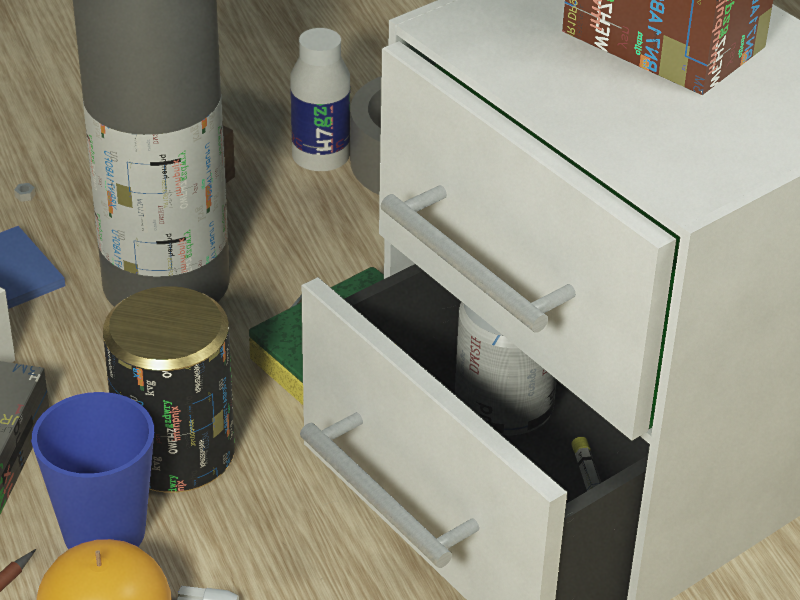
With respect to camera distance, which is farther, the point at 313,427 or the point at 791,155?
the point at 313,427

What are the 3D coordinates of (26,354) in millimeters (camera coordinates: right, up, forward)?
(-247, -36, 1285)

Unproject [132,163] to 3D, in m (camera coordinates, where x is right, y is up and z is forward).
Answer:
(-0.169, 0.086, 1.227)

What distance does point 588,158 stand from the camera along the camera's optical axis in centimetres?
97.8

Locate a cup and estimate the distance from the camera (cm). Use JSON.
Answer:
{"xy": [96, 447], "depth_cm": 115.7}

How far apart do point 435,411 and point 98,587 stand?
20.5 cm

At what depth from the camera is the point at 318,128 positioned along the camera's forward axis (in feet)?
4.654

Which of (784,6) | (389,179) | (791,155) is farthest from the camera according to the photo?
(784,6)

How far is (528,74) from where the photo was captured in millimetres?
1034

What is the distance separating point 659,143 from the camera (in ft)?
3.244

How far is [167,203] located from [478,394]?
9.31 inches

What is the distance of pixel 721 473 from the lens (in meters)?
1.090

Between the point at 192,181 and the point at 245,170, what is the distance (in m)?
0.199

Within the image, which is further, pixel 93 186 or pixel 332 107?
pixel 332 107

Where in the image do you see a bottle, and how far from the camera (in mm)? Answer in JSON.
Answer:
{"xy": [320, 102], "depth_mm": 1404}

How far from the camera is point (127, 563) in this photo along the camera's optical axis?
1060 mm

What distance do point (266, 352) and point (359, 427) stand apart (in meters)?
0.140

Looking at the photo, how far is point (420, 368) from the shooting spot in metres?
1.077

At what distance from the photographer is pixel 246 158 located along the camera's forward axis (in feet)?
4.771
